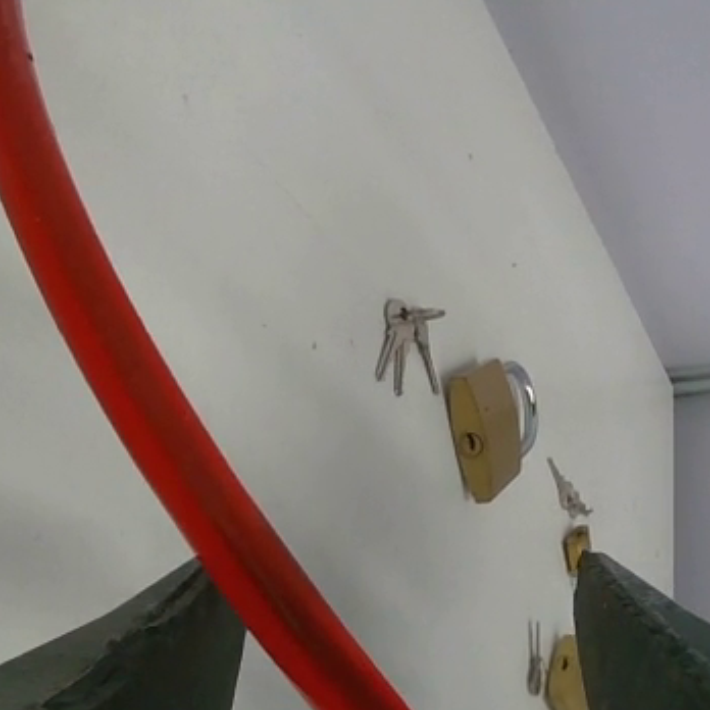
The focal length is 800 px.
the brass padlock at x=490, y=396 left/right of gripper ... right
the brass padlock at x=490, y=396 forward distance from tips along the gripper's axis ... 21 centimeters
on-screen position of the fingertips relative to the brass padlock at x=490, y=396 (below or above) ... below
